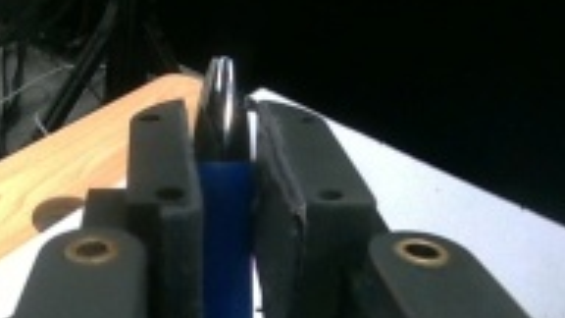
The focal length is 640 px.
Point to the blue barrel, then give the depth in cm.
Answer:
(225, 231), 10.4 cm

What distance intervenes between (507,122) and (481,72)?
10.0 cm

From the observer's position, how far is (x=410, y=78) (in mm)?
1266

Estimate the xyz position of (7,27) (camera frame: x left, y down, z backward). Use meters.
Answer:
(0.862, -0.414, -1.932)

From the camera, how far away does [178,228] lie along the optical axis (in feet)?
0.263

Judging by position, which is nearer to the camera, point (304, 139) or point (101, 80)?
point (304, 139)

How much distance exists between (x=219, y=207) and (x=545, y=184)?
1.206 metres

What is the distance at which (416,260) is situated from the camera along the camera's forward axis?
7.9cm

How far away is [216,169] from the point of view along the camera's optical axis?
0.103 metres

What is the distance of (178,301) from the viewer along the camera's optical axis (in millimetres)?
82

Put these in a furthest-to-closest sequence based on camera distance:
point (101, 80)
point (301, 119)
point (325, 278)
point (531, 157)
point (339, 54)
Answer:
point (101, 80) > point (339, 54) > point (531, 157) > point (301, 119) > point (325, 278)

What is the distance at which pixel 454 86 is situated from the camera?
1232 mm

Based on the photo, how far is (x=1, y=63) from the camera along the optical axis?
1.933 metres

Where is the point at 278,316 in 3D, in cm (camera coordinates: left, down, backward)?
(0.1, 2.3, -9.2)

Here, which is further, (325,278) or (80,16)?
(80,16)

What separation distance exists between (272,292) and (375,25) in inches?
47.56

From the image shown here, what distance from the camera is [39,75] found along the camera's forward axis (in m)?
1.910

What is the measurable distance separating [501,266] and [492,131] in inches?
30.79
